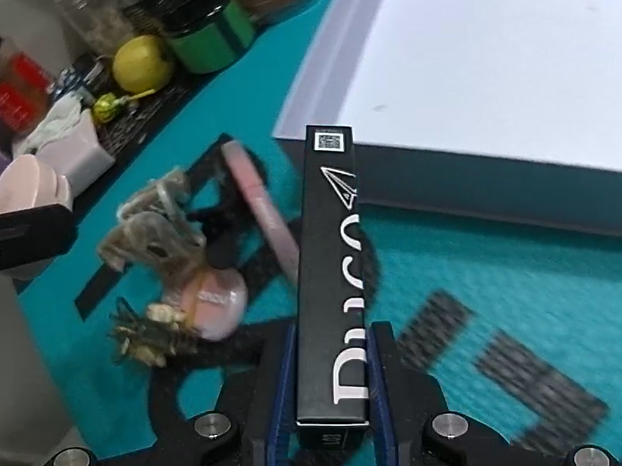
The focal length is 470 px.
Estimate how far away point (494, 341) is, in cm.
21.2
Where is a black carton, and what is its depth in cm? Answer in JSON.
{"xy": [333, 393], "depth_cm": 10.8}
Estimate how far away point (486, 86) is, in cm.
28.1
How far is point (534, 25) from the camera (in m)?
0.29
